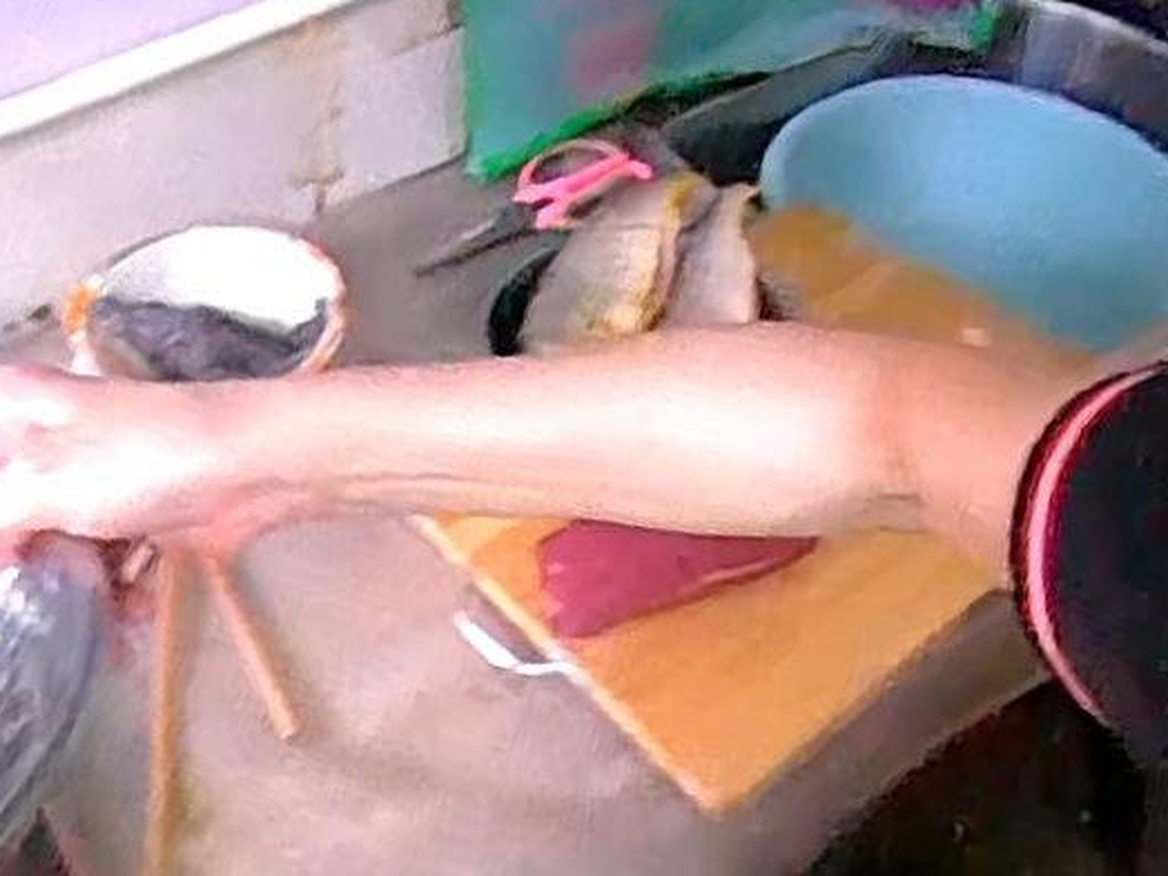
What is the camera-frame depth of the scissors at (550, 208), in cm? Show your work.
Edge pixels: (415, 270), (631, 145)
Real span across the line of sight ≈ 17.6 cm
Span in the image = √((631 − 415)² + (270 − 145)²) = 250 px
Focal length ≈ 1300 px
Depth = focal length × real span ÷ span in the image = 1300 × 17.6 ÷ 250 = 91.5 cm
